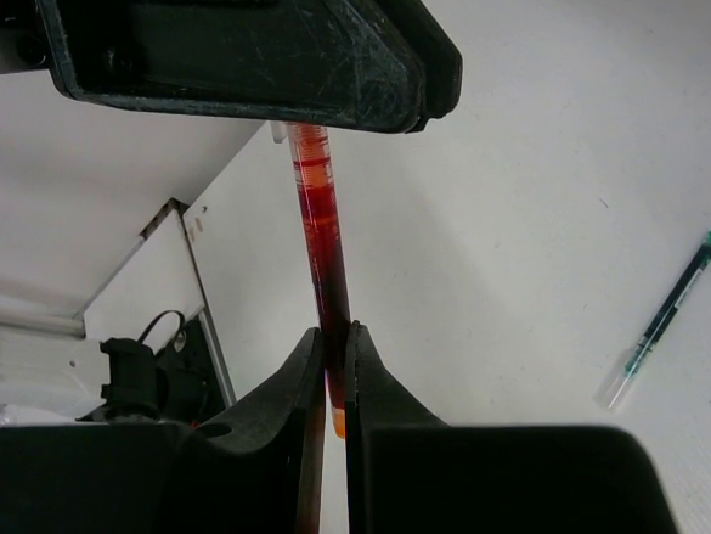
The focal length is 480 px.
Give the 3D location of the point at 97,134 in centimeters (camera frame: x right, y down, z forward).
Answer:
(-33.8, -17.4, 63.0)

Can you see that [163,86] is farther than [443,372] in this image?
No

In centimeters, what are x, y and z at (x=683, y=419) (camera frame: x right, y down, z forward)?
(21.2, 9.8, 30.5)

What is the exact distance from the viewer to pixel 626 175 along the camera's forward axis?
365mm

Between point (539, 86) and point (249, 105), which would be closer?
point (249, 105)

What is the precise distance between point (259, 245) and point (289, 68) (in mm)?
514

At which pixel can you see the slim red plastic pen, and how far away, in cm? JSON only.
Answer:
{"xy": [316, 223], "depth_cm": 12.6}

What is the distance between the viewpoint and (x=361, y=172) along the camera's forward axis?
53.1 centimetres

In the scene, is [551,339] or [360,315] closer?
[551,339]

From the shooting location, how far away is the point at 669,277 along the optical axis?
1.085 feet

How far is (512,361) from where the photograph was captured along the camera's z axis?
14.97 inches

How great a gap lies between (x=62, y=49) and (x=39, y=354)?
0.404 meters

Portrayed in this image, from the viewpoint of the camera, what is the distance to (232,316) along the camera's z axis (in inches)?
23.58

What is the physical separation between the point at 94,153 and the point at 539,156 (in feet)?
1.857

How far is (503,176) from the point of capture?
427 millimetres

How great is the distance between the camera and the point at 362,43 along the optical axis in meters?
0.091

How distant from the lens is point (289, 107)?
0.105 meters

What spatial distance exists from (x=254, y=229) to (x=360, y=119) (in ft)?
1.751
